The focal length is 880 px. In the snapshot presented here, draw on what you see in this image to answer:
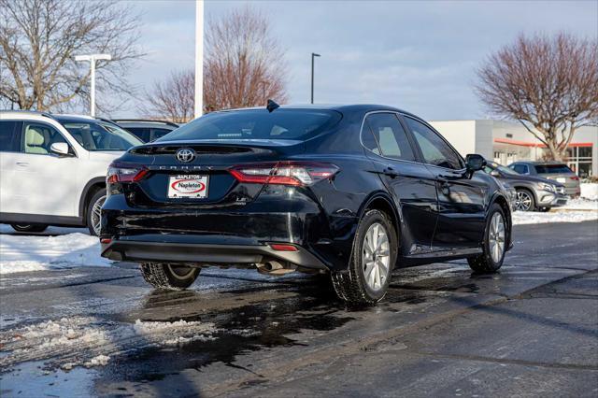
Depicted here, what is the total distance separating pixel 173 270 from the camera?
7.43 meters

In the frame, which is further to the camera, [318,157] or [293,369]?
[318,157]

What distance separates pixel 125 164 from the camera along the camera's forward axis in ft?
21.0

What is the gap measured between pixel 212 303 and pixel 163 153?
4.08 ft

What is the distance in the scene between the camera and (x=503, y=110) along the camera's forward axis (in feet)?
160

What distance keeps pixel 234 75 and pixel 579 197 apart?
19.1m

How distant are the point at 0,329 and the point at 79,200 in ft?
21.4

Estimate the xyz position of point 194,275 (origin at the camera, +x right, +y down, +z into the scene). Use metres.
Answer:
(-0.90, 0.66, 7.64)

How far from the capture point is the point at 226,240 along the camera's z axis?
5.88 m

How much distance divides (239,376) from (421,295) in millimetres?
3141

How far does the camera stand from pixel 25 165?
12.3 m

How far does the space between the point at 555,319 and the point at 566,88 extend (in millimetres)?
43614

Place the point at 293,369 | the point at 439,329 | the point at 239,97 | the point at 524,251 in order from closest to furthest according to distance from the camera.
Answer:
the point at 293,369 → the point at 439,329 → the point at 524,251 → the point at 239,97

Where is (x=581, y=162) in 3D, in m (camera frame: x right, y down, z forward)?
(23.67, -3.09, 73.69)

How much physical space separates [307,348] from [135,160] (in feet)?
7.08

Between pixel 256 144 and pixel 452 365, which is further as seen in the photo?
pixel 256 144

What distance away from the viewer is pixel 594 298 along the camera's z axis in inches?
280

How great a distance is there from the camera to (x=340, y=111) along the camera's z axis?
22.5 ft

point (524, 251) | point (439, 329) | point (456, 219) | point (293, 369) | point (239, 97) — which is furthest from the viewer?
point (239, 97)

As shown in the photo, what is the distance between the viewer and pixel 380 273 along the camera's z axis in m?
6.73

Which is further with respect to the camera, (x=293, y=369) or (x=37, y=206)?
(x=37, y=206)

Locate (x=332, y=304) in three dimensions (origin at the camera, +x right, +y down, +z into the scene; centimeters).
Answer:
(25, 80, 672)

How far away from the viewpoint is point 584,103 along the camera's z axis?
4728 centimetres
